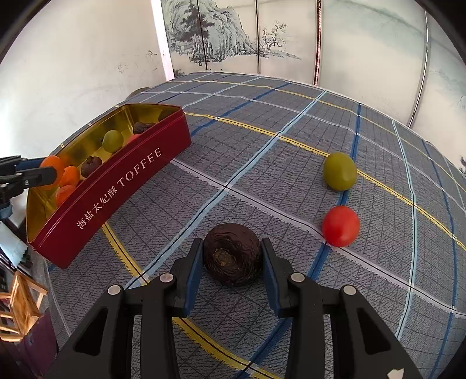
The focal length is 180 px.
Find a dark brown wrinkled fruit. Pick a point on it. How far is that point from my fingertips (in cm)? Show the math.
Where the fingertips would meet: at (233, 248), depth ≈ 12.9 cm
Dark brown wrinkled fruit: at (232, 254), depth ≈ 10.2 cm
Ahead = object depth - fingertip depth = 10.2 - 12.9 = -2.7 cm
Right of the fingertips ≈ -0.1 cm
Down from the fingertips ≈ -0.4 cm
Straight-line distance = √(ahead² + right² + down²) = √((-2.7)² + (-0.1)² + (-0.4)²) = 2.7 cm
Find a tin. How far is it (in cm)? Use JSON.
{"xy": [116, 187], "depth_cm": 15.0}
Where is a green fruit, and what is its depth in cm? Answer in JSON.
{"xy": [339, 170], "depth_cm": 13.9}
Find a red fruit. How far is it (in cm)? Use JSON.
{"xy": [340, 225], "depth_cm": 10.8}
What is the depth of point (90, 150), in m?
0.234
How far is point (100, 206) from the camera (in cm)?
13.9
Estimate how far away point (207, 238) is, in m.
0.111
